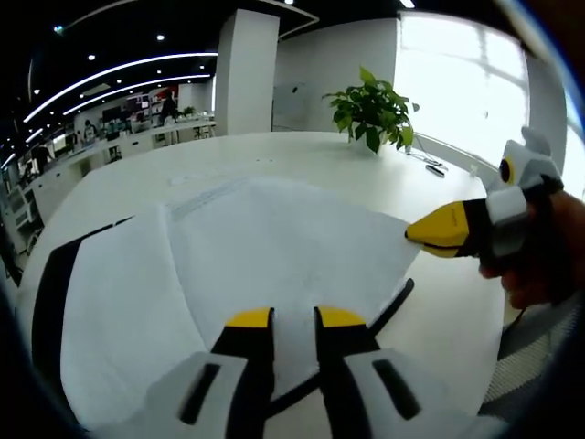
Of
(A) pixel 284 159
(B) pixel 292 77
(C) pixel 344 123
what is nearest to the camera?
(A) pixel 284 159

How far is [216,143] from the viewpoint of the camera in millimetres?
730

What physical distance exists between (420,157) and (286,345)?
4.192ft

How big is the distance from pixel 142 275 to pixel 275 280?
5.47 inches

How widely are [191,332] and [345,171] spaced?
0.474 metres

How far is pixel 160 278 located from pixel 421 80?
266.2 centimetres

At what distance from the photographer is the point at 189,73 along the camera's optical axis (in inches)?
163.56

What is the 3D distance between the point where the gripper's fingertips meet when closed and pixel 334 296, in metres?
0.040

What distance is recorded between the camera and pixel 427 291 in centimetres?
16.6

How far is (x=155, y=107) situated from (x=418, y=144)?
18.993 feet

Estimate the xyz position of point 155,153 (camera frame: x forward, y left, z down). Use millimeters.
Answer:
(619, 582, -279)

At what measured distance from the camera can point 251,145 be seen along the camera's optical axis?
67.7cm

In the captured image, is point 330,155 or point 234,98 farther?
point 234,98

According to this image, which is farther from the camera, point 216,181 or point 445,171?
point 445,171

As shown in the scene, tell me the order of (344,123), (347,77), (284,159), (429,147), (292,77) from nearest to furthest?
(284,159), (344,123), (429,147), (347,77), (292,77)

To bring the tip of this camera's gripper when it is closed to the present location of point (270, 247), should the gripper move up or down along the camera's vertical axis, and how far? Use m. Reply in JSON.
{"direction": "up", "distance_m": 0.030}

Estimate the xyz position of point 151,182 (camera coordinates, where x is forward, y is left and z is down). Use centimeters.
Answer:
(35.7, 33.9, -8.8)

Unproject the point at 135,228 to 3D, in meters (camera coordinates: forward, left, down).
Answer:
(0.204, 0.224, 0.012)

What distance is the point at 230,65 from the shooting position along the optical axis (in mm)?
1859

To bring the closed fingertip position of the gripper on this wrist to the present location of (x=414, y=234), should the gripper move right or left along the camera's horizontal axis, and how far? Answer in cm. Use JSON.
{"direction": "right", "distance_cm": 8.4}

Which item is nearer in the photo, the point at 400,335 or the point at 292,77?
the point at 400,335

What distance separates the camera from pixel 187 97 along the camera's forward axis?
4646 millimetres

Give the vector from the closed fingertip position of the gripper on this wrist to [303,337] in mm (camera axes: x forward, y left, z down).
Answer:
(1, -2, 24)

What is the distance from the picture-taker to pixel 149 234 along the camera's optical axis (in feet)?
0.639

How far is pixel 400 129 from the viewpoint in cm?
66.4

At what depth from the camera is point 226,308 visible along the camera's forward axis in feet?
0.434

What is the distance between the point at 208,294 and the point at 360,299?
4.91 inches
